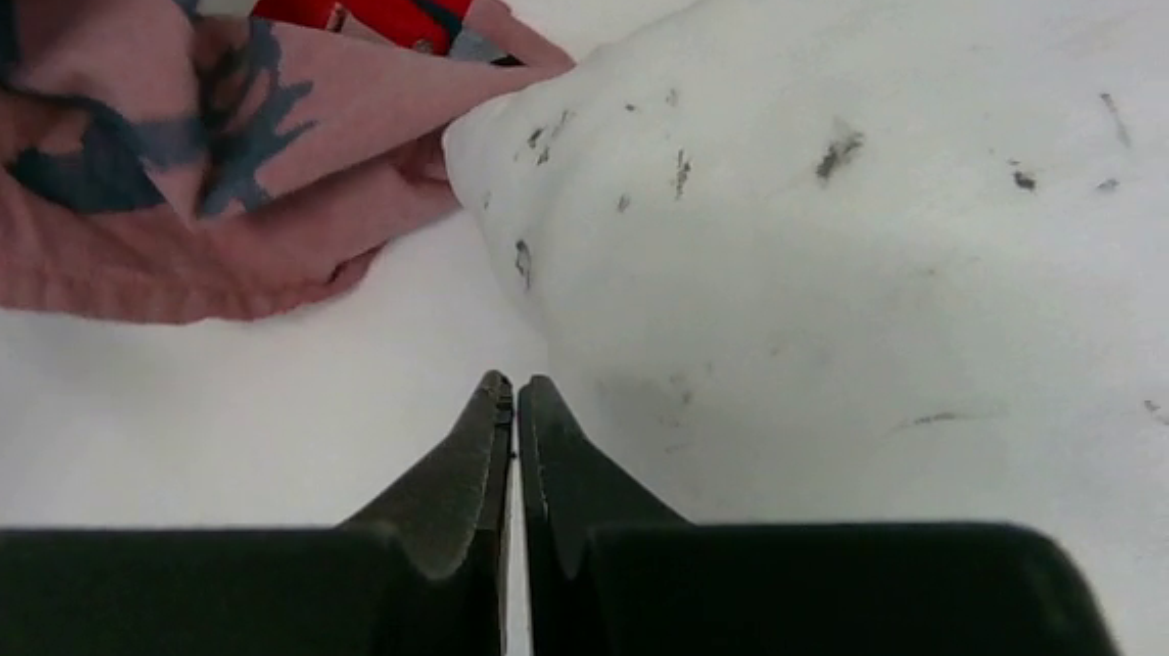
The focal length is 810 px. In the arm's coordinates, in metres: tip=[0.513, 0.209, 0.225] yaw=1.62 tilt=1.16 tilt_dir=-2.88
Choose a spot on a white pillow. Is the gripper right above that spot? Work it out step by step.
White pillow: at (830, 236)
Where the gripper would land: (627, 414)
Error right in the image ≈ 0.054 m
Error up in the image ≈ 0.037 m
Image right, in the arm's axes = (cos(yaw), sin(yaw)) = (cos(1.62), sin(1.62)) = (-0.049, 0.999)
Image up, in the arm's axes = (-sin(yaw), cos(yaw)) = (-0.999, -0.049)
Move = error right * image right + error up * image up = 0.054 * (-0.049, 0.999) + 0.037 * (-0.999, -0.049) = (-0.040, 0.052) m
Goal = tip + move = (0.513, 0.209) + (-0.040, 0.052) = (0.473, 0.261) m
Distance to move = sqrt((-0.040)^2 + 0.052^2) = 0.066 m
Lined up (within 0.02 m)? 0.066 >= 0.02, so no
